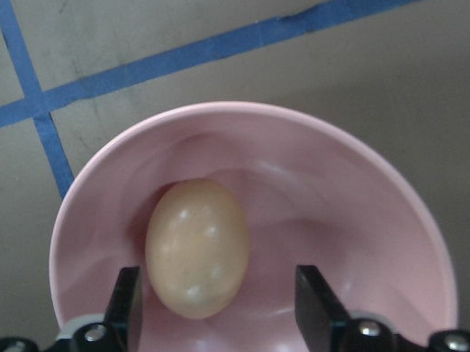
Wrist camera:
hand-cam up/down offset from the tool axis to the egg: Up 1.9 centimeters
sideways move to the egg: Left 0.8 centimeters
